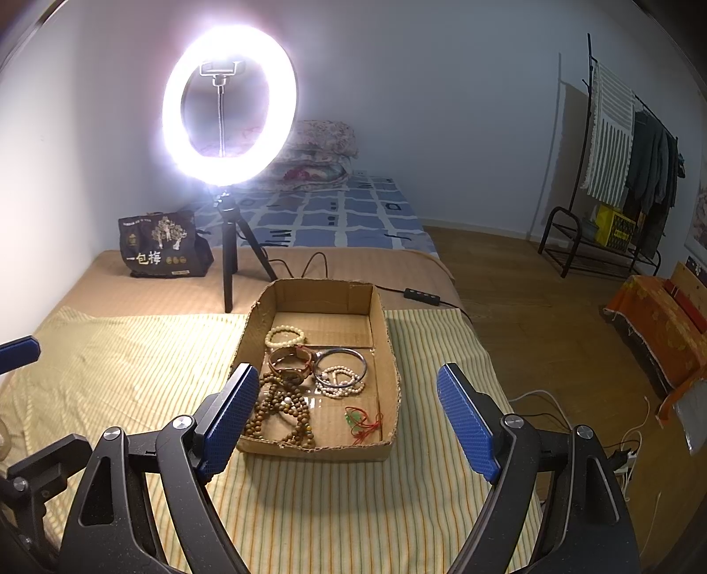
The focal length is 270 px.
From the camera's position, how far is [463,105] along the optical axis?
124.0 centimetres

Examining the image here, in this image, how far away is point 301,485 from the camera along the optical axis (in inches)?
8.68

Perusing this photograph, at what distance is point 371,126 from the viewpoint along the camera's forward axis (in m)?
1.364

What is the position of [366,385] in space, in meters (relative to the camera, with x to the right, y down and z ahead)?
(0.024, 0.116, 0.329)

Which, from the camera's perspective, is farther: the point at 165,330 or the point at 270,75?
the point at 165,330

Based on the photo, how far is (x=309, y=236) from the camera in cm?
73.2

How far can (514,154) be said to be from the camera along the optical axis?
54.49 inches

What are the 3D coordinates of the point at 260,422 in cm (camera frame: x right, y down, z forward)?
(-9.4, 13.9, 25.8)

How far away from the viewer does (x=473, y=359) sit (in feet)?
1.194

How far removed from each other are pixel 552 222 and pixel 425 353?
1680 mm

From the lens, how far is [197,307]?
17.45 inches

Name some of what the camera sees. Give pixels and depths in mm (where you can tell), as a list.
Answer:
- clothes rack (618,168)
- silver bangle (340,353)
- black tripod (228,261): 430 mm
- cream bead bracelet (285,337)
- shallow cardboard box (389,353): 306 mm
- brown watch (292,360): 354 mm

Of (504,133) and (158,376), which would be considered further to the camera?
(504,133)

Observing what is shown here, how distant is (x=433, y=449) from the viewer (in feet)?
0.847

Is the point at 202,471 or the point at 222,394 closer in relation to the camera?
the point at 202,471

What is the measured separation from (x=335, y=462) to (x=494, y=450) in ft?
0.760

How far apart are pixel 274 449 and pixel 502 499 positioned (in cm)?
22.1

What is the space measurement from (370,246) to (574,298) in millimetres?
1270
